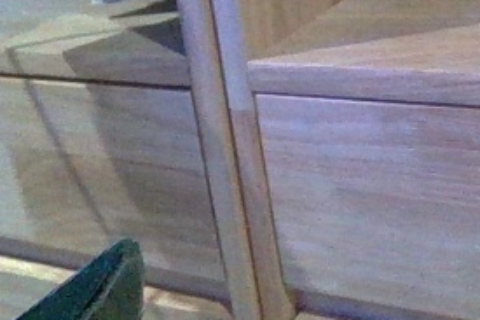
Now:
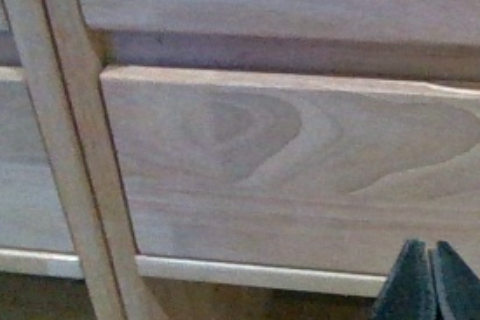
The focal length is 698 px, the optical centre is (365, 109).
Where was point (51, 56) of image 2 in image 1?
[255, 305]
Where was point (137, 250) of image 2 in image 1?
out of view
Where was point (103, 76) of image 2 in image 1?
out of view
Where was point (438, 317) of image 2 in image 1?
on the gripper
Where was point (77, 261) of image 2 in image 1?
out of view
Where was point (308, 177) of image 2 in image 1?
out of view
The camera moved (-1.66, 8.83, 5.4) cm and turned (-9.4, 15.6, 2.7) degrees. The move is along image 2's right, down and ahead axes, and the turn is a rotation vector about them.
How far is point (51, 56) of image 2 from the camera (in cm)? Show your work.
In image 1: (255, 305)
Lens distortion: small
Corrected for the turn = (255, 305) rotated by (9.4, -15.6, -2.7) degrees = (61, 206)
Shift in y = 206 - 56 = 150 px
Pixels from centre = 206 - 109 = 97 px
Depth = (focal length * move down - pixels from centre * move ahead) / shift = (698 * 8.83 - 97 * 5.4) / 150 = (6163.34 - 523.8) / 150 = 5639.54 / 150 = 37.6 cm
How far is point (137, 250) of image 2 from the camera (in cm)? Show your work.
In image 1: out of view, so can't triangulate
Depth ~ 45.0 cm
